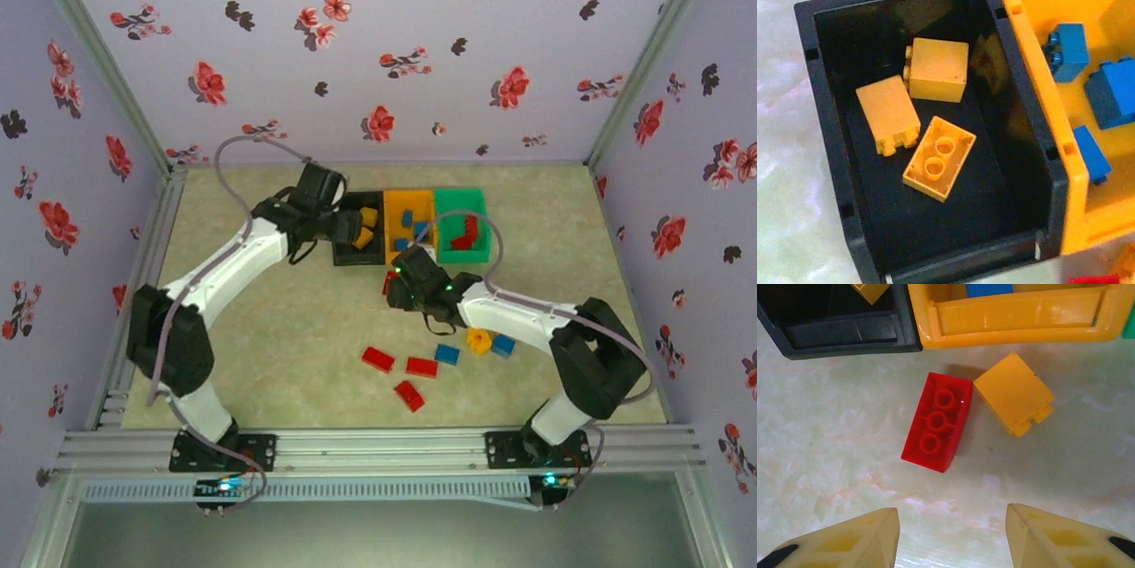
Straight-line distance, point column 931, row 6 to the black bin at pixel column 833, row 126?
Roughly 10.3 cm in a straight line.
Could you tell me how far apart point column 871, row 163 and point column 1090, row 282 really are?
16.7 cm
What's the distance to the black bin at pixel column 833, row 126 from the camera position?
Roughly 20.7 cm.
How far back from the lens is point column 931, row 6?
25.4 cm, roughly.
